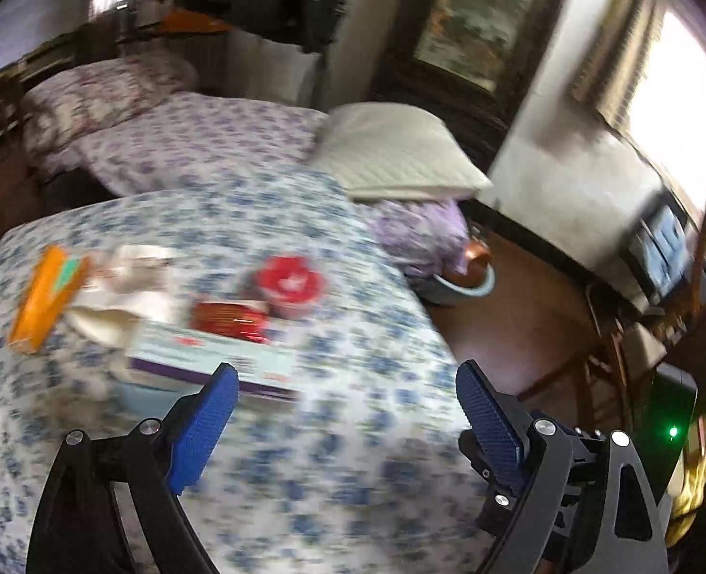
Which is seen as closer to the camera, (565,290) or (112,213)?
(112,213)

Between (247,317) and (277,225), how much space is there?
138 millimetres

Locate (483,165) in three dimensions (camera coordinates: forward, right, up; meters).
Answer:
(1.091, 0.546, 0.506)

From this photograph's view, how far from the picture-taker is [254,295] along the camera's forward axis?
0.798 feet

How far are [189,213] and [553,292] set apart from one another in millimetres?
1638

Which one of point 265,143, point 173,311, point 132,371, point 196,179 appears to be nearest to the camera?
point 132,371

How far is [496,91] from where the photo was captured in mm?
884

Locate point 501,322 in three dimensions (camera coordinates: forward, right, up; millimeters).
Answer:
(1067, 584, -142)

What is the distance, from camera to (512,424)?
71 mm

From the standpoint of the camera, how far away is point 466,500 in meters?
0.170

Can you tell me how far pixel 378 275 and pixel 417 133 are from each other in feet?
1.709

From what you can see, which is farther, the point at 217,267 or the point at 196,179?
the point at 196,179

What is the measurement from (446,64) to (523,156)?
1.998 feet

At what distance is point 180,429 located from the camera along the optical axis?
0.067 m

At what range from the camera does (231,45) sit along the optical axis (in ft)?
3.693

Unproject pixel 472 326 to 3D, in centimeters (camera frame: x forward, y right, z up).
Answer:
(100.9, 43.0, -14.1)

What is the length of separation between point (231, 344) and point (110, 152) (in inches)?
34.97

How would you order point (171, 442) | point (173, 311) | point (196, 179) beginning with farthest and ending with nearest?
point (196, 179), point (173, 311), point (171, 442)

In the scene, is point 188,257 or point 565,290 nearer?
point 188,257

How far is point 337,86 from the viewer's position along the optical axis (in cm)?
115.6

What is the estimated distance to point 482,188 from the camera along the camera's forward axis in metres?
0.513

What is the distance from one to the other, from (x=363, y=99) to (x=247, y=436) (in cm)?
133.0

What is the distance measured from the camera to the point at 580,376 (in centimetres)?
60.3
